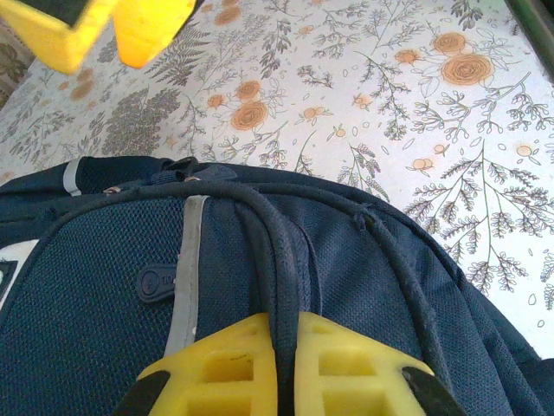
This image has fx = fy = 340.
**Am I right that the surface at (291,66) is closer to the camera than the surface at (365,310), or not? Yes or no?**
no

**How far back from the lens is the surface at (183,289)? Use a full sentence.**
The surface at (183,289) has a depth from the camera of 115 millimetres.

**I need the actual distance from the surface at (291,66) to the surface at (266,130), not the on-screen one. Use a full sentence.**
Going straight from the surface at (291,66) to the surface at (266,130) covers 92 millimetres.

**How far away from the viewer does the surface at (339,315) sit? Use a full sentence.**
From where the picture was taken, the surface at (339,315) is about 106 millimetres away.

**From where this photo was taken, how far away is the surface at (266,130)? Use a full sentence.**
The depth of the surface at (266,130) is 327 millimetres.

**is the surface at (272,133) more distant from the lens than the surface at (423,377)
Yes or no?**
yes

